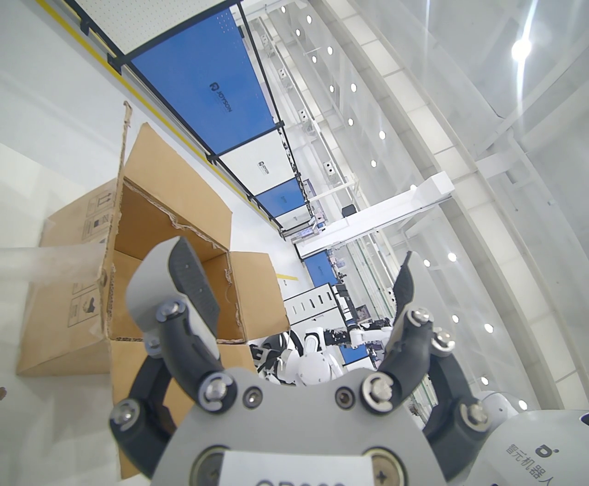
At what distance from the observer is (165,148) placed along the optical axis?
15.75 inches

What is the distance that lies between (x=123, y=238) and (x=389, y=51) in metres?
11.114

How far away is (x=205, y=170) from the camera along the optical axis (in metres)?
2.755

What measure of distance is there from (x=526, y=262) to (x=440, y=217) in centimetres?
304.6

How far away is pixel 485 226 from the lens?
6.911m

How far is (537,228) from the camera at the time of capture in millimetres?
6606

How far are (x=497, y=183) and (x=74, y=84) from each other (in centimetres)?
1035.9

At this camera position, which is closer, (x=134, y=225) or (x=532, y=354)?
(x=134, y=225)

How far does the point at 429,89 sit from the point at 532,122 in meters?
3.486

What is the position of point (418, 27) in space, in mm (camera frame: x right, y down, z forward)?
(4004, -7301, 6826)

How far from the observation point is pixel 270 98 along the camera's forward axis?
255.7cm

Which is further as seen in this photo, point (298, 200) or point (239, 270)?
point (298, 200)

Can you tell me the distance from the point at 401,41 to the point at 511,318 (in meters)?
10.632

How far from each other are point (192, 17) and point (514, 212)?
997.2 centimetres

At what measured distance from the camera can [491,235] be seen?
6.845 meters

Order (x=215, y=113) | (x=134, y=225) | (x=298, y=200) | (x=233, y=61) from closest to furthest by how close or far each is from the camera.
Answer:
1. (x=134, y=225)
2. (x=233, y=61)
3. (x=215, y=113)
4. (x=298, y=200)

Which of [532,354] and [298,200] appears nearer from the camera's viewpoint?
[298,200]

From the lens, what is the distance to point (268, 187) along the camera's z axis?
169.96 inches

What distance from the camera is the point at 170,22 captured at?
1.558 m

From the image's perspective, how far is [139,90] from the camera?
6.153 feet

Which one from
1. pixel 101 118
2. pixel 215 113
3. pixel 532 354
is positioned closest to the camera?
pixel 101 118

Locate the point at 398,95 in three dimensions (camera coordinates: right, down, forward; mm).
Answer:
(3530, -5314, 7676)

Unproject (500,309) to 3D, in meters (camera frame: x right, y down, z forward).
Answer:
(7.055, 2.345, 7.319)
